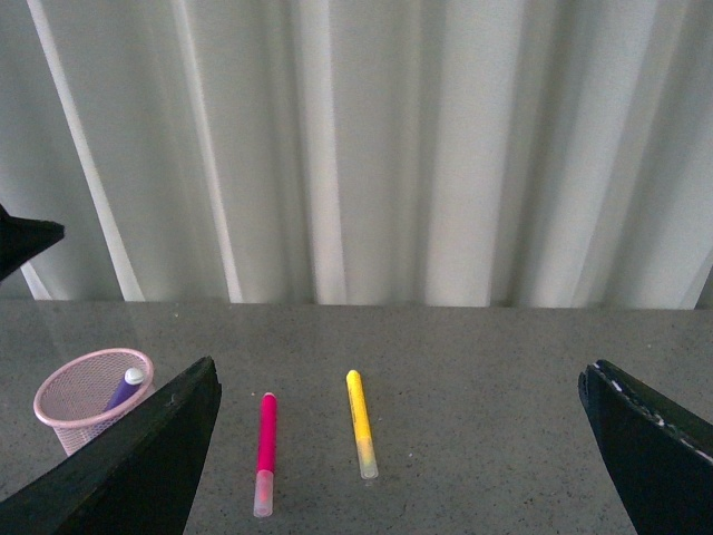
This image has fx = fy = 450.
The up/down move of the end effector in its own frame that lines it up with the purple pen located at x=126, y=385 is eight inches down.
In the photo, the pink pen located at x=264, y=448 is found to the left of the gripper.
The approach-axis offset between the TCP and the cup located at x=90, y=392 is eight inches.
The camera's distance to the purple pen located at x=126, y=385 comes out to fifteen inches.
